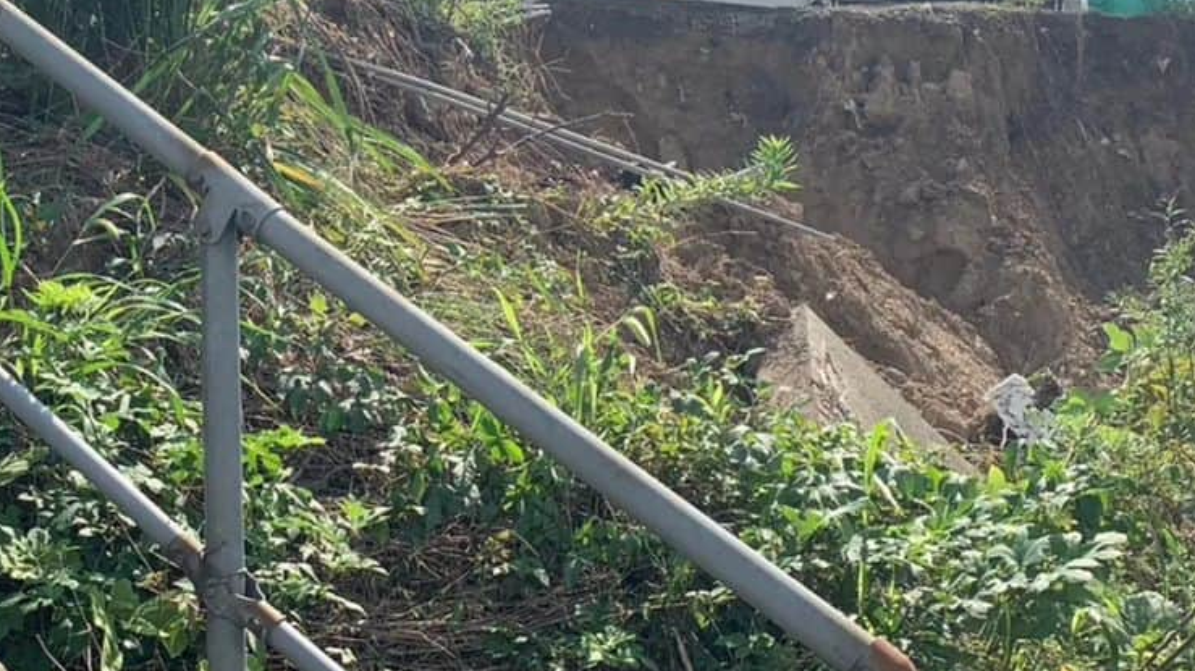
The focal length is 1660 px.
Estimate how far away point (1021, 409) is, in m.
5.605
